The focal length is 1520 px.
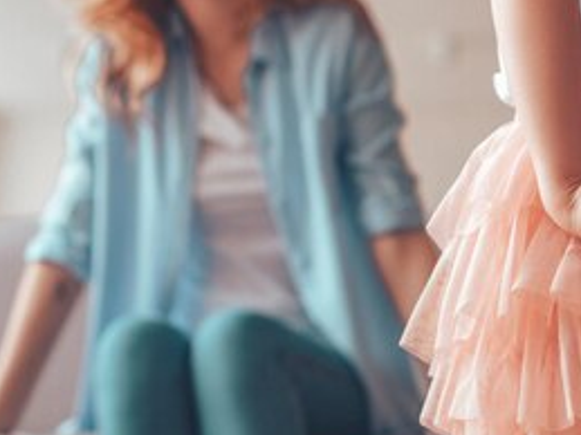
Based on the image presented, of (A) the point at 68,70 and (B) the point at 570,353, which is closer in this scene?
(B) the point at 570,353

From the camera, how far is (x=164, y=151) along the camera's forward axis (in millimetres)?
1948

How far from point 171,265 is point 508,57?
1.01 m

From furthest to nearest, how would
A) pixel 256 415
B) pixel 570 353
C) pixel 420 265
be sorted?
1. pixel 420 265
2. pixel 256 415
3. pixel 570 353

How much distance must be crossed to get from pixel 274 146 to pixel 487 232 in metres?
0.96

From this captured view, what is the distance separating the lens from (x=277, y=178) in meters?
1.90

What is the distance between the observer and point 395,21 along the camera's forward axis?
20.6ft

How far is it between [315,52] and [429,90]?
5196mm

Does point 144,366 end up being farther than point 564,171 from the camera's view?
Yes

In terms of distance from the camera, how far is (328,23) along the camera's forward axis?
6.36 ft

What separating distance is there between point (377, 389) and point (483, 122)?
474 cm

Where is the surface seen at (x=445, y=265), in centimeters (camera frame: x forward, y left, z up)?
(102, -10, -3)

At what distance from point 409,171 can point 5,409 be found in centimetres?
58

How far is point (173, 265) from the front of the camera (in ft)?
6.27

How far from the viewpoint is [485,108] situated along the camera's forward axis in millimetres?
6700

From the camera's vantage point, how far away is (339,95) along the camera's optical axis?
74.9 inches

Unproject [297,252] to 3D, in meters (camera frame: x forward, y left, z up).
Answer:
(1.88, -0.01, -0.04)

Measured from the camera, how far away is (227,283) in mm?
1915

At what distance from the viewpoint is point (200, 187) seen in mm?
1936

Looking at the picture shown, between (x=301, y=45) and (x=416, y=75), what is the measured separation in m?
5.09

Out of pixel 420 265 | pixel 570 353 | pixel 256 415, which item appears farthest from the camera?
pixel 420 265

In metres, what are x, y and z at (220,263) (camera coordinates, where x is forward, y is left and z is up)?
(1.93, 0.09, -0.06)
